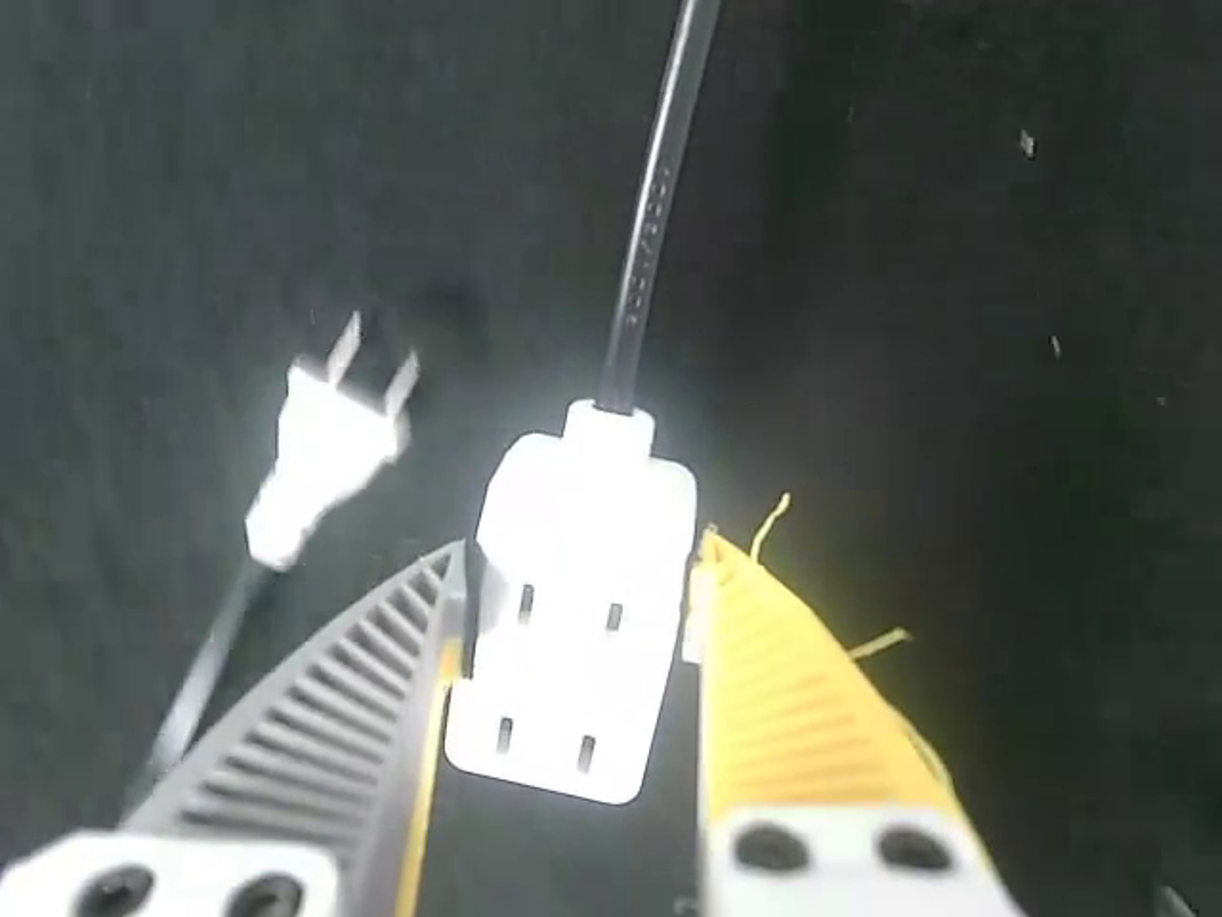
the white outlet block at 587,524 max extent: 6 cm.
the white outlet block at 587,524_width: 3 cm.
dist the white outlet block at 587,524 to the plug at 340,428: 7 cm.
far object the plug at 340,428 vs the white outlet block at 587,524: The plug.
